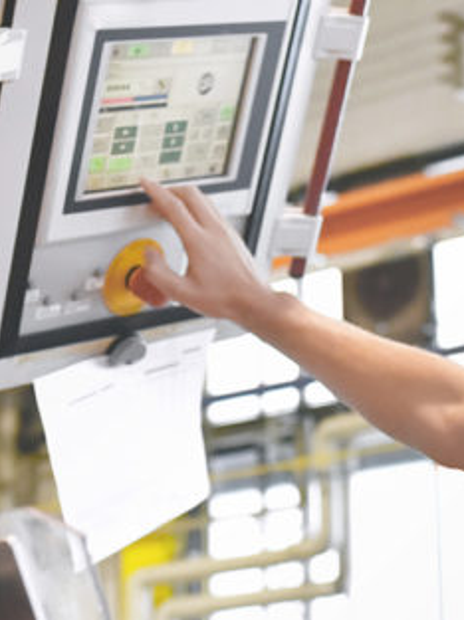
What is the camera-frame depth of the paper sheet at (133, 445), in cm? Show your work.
Edges: (98, 359), (98, 562)
Physical span parallel to the image plane ≈ 21.7 cm
Span in pixels = 562 − 359 = 203 px
Focal length ≈ 1780 px
Distance from the camera = focal length × physical span / span in pixels = 1780 × 21.7 / 203 = 190.3 cm
